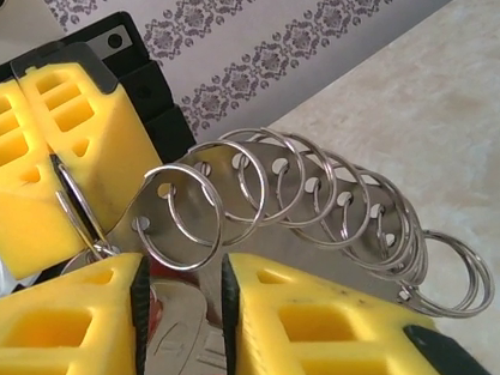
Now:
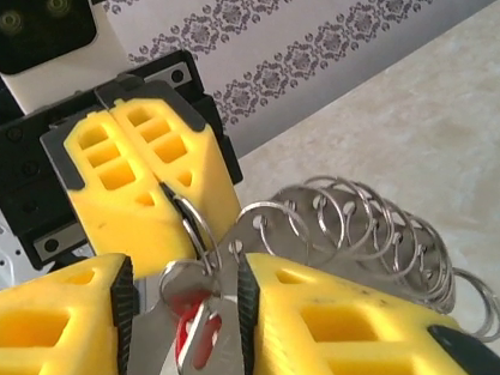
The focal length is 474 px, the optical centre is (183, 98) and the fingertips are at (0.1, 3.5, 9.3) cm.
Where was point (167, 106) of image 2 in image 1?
[81, 68]
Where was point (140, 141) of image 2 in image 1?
[42, 110]
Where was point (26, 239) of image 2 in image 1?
out of view
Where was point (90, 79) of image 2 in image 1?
[11, 50]
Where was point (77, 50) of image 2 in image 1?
out of view
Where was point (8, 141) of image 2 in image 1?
out of view
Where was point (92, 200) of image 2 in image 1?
out of view
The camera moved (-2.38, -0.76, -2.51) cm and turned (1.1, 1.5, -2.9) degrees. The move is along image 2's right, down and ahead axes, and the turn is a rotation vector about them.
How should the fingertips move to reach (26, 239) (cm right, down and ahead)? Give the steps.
Same point in image 1: out of view, so can't triangulate
Depth by eye ≈ 19.2 cm
Right of the camera = (x - centre x) * depth / focal length = (26 - 183) * 19.2 / 474 = -6.4 cm
Down from the camera = (y - centre y) * depth / focal length = (239 - 98) * 19.2 / 474 = 5.7 cm
Offset = (right, down, depth) - fingertips = (-6.4, 5.7, 19.2) - (0.1, 3.5, 9.3) = (-6.5, 2.2, 9.9) cm
Between the fingers? no
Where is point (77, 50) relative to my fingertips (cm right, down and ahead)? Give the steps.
Same point in image 1: out of view, so can't triangulate
Depth by eye ≈ 18.9 cm
Right of the camera = (x - centre x) * depth / focal length = (77 - 183) * 18.9 / 474 = -4.2 cm
Down from the camera = (y - centre y) * depth / focal length = (50 - 98) * 18.9 / 474 = -1.9 cm
Offset = (right, down, depth) - fingertips = (-4.2, -1.9, 18.9) - (0.1, 3.5, 9.3) = (-4.3, -5.4, 9.6) cm
Between the fingers? no
